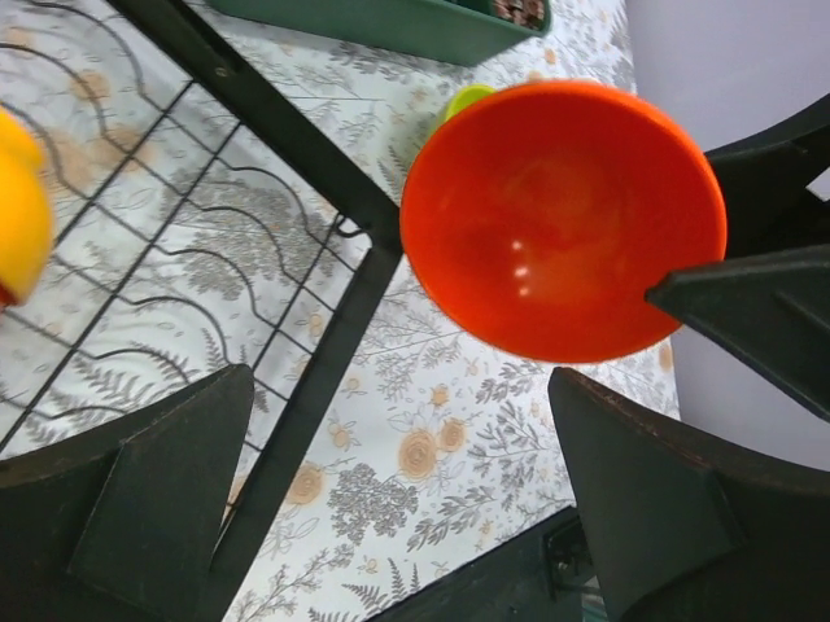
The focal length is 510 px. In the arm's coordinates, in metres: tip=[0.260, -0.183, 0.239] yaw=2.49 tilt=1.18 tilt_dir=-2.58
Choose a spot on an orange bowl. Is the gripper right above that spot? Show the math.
Orange bowl: at (558, 197)
Where the gripper would land: (177, 389)
Offset right in the picture ≈ 0.070 m
Offset up in the picture ≈ 0.071 m
Picture right, in the arm's axes = (cos(yaw), sin(yaw)) = (cos(2.49), sin(2.49)) = (-0.795, 0.606)
Picture up, in the arm's axes = (-sin(yaw), cos(yaw)) = (-0.606, -0.795)
Move = offset right × picture right + offset up × picture up = 0.070 × (-0.795, 0.606) + 0.071 × (-0.606, -0.795) = (-0.099, -0.014) m
New position = tip + move = (0.260, -0.183) + (-0.099, -0.014) = (0.161, -0.197) m
Distance to move = √((-0.099)² + (-0.014)²) = 0.100 m
Lined up (within 0.02 m)? 0.100 ≥ 0.02, so no
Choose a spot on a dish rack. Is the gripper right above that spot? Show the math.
Dish rack: at (355, 240)
Where the gripper would land: (177, 389)
Offset right in the picture ≈ 0.126 m
Offset up in the picture ≈ 0.121 m
Picture right, in the arm's axes = (cos(yaw), sin(yaw)) = (cos(2.49), sin(2.49)) = (-0.795, 0.606)
Picture up, in the arm's axes = (-sin(yaw), cos(yaw)) = (-0.606, -0.795)
Move = offset right × picture right + offset up × picture up = 0.126 × (-0.795, 0.606) + 0.121 × (-0.606, -0.795) = (-0.173, -0.020) m
New position = tip + move = (0.260, -0.183) + (-0.173, -0.020) = (0.087, -0.203) m
Distance to move = √((-0.173)² + (-0.020)²) = 0.174 m
Lined up (within 0.02 m)? 0.174 ≥ 0.02, so no
